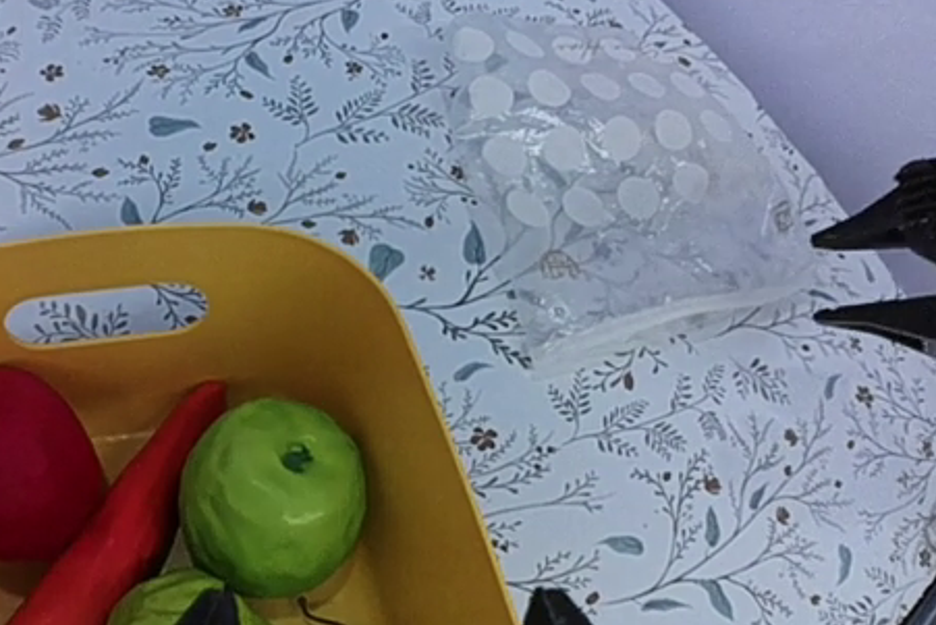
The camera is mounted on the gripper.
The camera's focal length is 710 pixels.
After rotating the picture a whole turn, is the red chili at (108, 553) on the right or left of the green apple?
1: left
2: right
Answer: 1
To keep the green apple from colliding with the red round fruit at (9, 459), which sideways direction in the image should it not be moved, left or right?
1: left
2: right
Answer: 1
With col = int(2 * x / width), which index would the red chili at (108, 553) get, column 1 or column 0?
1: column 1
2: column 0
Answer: 2
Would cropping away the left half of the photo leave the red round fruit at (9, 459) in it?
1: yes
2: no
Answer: 2
